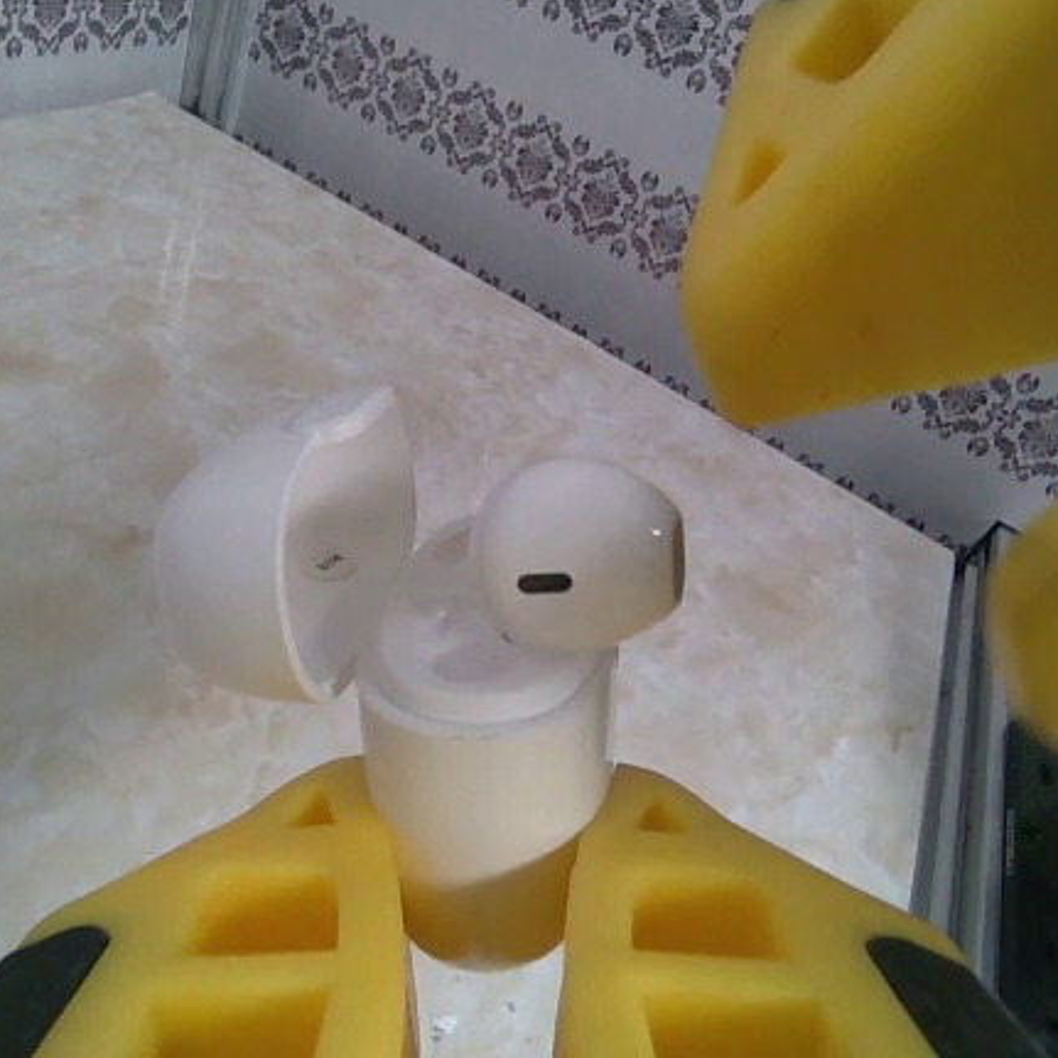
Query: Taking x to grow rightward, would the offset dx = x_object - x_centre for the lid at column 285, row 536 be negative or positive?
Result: negative
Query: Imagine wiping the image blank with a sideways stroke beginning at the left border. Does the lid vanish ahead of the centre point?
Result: yes
